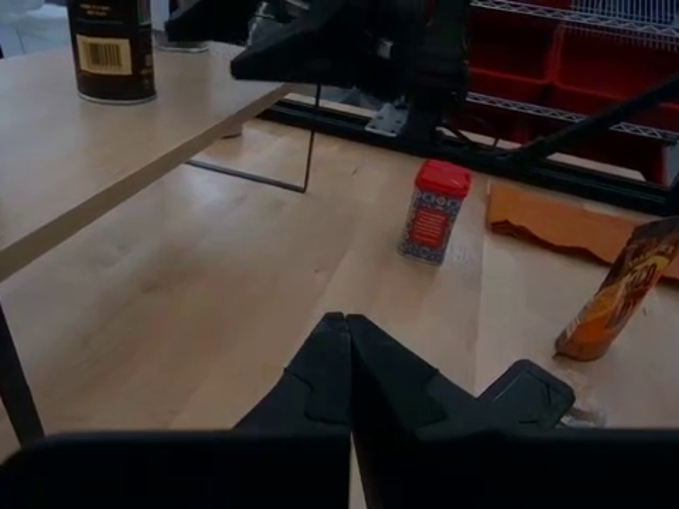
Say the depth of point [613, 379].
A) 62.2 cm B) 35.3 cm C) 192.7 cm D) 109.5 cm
B
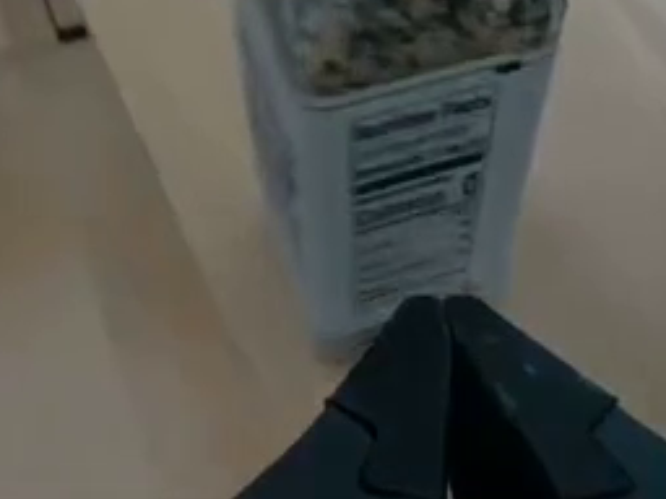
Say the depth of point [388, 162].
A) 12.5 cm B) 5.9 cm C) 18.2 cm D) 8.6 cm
A
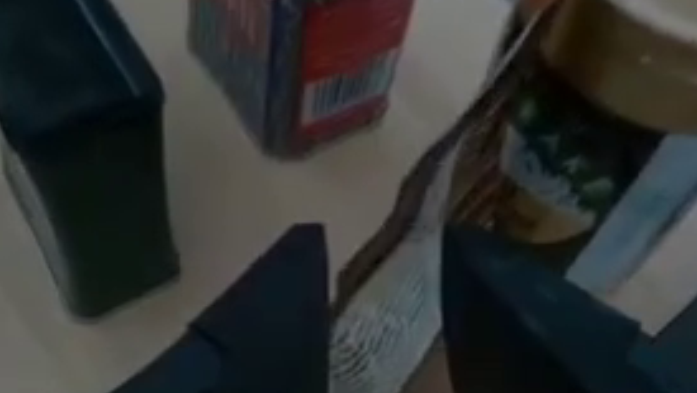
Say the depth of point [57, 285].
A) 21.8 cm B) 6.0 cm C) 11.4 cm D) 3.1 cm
A
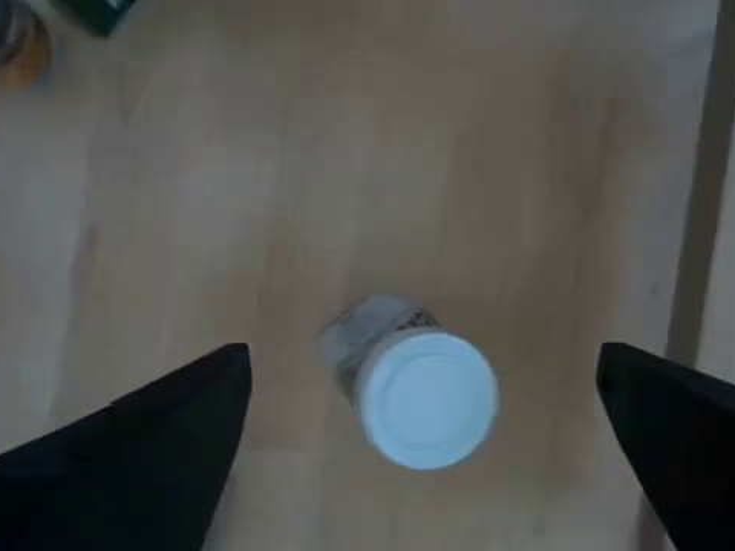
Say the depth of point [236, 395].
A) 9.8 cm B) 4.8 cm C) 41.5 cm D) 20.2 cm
A
